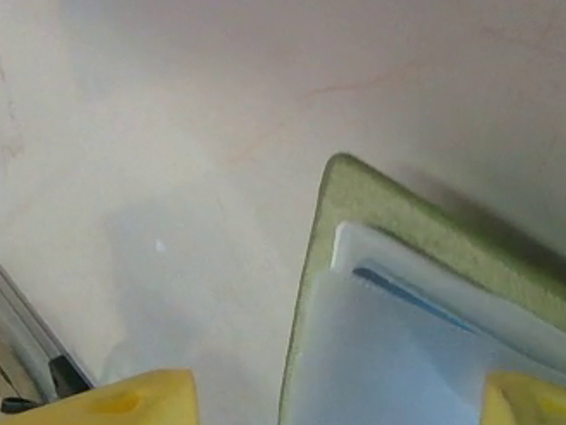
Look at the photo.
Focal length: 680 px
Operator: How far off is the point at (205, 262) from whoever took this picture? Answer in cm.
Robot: 22.9
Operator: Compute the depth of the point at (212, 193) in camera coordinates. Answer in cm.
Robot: 20.7
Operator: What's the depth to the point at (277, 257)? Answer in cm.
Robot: 18.7
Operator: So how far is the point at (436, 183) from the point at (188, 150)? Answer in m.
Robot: 0.102
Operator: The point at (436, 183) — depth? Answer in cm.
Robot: 12.7
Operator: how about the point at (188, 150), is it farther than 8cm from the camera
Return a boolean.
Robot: True
